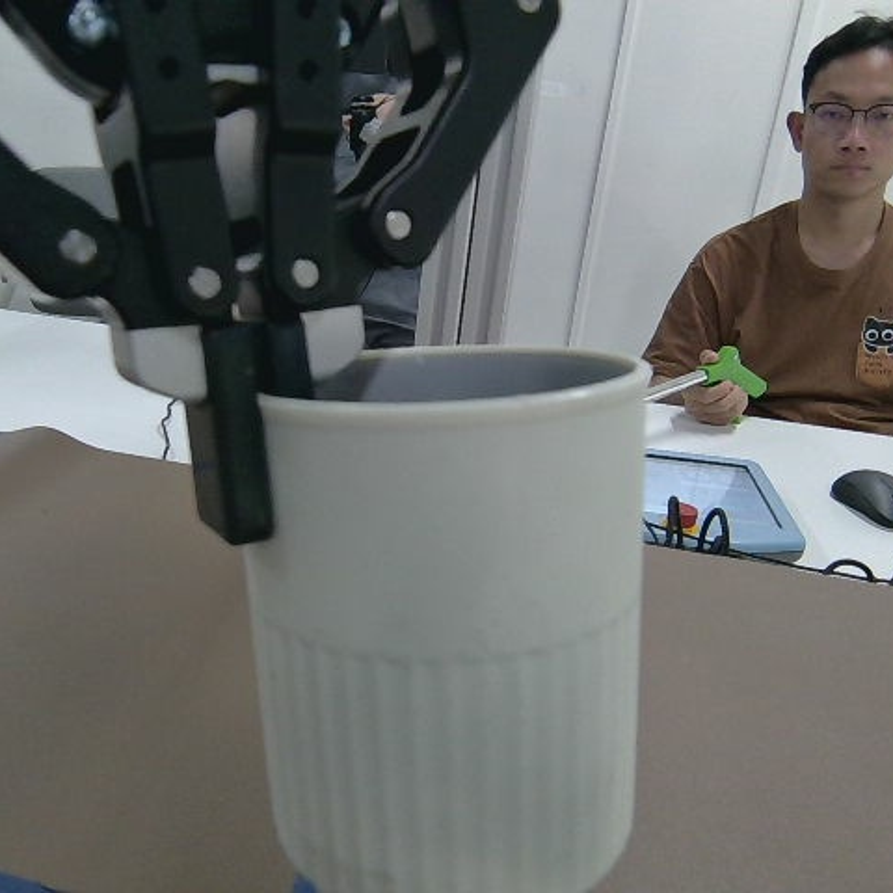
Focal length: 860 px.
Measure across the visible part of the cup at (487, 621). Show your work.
True span ≈ 7.4 cm
Edge pixels: (251, 613), (636, 627)
Apparent span = √((636 − 251)² + (627 − 613)²) = 385 px
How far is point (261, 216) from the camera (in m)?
0.153
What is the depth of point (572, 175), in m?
2.365
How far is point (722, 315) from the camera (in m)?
1.483
